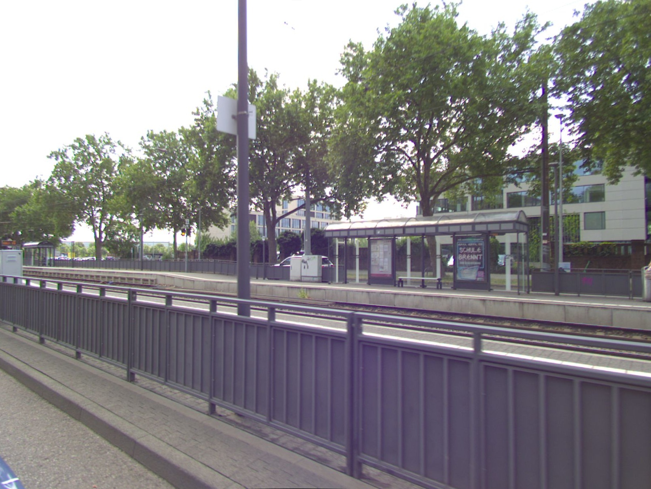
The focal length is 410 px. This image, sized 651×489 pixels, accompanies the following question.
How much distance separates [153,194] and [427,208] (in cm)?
2842

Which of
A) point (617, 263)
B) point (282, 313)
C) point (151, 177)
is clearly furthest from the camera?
point (151, 177)

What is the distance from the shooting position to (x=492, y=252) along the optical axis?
16.6 metres

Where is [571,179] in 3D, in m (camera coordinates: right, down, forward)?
(15.68, -4.07, 27.02)

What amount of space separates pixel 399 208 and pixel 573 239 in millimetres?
38127

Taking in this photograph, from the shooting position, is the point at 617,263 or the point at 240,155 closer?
the point at 240,155

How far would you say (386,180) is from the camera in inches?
877

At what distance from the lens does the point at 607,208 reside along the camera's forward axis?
2296 inches

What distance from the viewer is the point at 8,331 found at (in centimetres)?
700

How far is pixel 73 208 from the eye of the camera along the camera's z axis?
5344cm

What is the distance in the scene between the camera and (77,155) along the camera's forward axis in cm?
5558

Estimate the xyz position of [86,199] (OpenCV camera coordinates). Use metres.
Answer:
(-32.97, -5.95, 53.99)

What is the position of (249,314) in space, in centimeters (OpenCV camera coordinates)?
(-243, 215, 1272)

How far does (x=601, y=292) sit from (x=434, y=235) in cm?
571

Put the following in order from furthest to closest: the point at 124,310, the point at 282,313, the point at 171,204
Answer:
the point at 171,204
the point at 282,313
the point at 124,310

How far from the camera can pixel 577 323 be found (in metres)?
11.0

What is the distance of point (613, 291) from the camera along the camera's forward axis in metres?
14.2

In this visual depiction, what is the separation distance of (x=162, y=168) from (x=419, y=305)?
41877 mm

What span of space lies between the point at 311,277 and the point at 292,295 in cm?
457

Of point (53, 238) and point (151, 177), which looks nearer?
point (151, 177)

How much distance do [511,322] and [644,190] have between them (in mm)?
58520

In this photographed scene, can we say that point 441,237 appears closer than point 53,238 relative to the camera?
Yes

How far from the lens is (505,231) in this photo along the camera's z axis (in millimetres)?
14516
